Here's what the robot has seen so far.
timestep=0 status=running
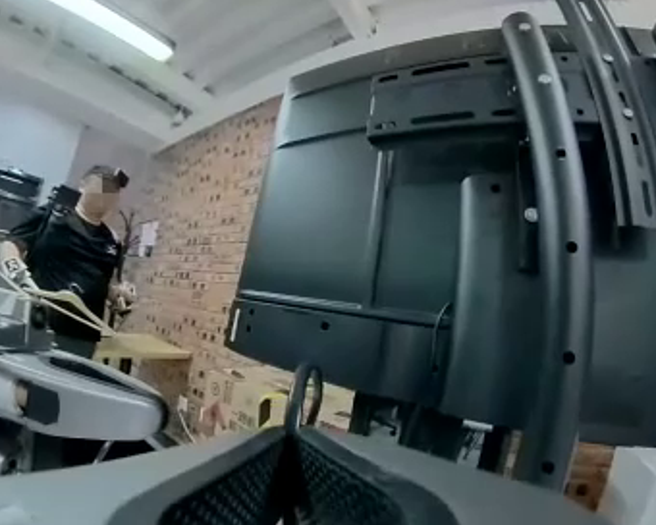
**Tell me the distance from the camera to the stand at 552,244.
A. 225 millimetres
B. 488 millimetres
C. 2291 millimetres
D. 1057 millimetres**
A

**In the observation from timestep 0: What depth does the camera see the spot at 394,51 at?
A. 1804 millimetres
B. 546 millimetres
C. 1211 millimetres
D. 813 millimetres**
B

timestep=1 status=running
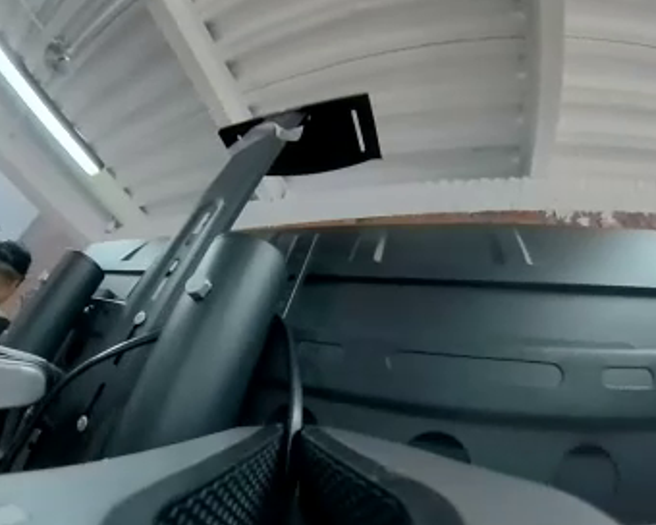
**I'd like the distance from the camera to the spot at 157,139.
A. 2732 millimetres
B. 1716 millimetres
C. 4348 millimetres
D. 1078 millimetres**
B

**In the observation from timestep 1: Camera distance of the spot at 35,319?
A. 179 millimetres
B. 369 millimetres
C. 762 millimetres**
A

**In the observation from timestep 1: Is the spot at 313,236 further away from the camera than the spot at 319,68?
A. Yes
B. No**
B

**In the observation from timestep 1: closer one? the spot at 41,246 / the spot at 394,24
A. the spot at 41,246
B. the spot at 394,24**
B

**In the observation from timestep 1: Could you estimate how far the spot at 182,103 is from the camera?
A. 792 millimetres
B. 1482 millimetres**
B

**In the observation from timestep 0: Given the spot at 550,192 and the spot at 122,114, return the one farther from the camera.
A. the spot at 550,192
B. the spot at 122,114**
B

